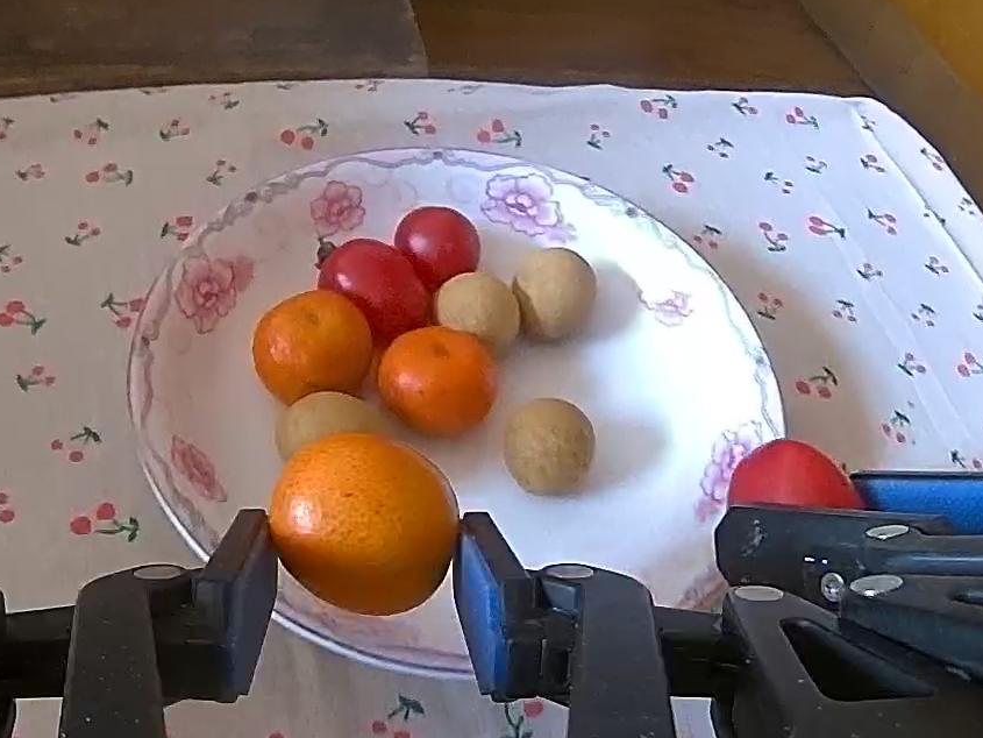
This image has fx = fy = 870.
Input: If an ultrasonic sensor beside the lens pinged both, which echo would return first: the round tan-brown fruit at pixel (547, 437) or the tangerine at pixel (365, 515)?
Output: The tangerine
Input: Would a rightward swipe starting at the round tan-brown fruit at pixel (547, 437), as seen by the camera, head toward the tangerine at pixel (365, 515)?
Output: No
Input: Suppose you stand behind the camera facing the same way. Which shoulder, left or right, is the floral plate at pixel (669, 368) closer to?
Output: Right
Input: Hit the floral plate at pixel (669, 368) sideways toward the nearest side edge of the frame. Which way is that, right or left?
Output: Right
